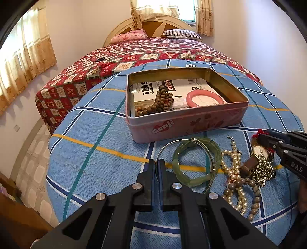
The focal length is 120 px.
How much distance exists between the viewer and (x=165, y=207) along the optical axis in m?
0.061

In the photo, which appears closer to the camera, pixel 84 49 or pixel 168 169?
pixel 168 169

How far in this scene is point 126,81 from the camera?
0.936 ft

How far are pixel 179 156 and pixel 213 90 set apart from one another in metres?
0.193

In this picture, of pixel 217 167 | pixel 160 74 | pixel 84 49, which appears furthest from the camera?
pixel 84 49

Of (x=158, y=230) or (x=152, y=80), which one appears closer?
(x=158, y=230)

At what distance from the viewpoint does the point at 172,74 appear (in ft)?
0.817

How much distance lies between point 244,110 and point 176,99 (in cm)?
13.4

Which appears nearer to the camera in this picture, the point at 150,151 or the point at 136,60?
the point at 150,151

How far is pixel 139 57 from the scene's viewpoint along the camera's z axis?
1.605 feet

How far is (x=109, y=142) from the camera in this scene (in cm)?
16.2

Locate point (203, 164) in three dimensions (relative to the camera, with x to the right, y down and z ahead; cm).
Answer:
(6.3, 4.2, 13.8)

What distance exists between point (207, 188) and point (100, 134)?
0.550 feet

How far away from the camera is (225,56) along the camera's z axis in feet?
1.965

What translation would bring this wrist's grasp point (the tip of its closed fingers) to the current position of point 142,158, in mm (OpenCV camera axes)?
(-16, -1, 18)

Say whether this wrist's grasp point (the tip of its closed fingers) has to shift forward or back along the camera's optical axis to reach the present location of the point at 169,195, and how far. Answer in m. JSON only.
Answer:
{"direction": "back", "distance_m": 0.063}

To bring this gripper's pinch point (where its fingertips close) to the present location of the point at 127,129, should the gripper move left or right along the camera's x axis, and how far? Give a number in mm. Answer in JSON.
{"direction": "left", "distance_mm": 42}

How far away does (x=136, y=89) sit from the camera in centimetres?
25.0

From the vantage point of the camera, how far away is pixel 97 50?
4.253ft

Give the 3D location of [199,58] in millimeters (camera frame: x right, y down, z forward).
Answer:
(207, -341, 440)

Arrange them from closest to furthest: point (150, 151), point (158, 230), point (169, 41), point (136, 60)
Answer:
point (158, 230)
point (150, 151)
point (136, 60)
point (169, 41)

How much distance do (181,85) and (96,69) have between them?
0.466m

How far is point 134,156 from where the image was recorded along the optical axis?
150mm

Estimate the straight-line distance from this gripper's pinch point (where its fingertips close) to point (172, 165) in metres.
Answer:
0.024

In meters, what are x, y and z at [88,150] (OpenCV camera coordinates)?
(-0.095, 0.026, 0.148)

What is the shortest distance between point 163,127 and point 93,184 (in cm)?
11.3

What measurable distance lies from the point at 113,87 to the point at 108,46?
189.7cm
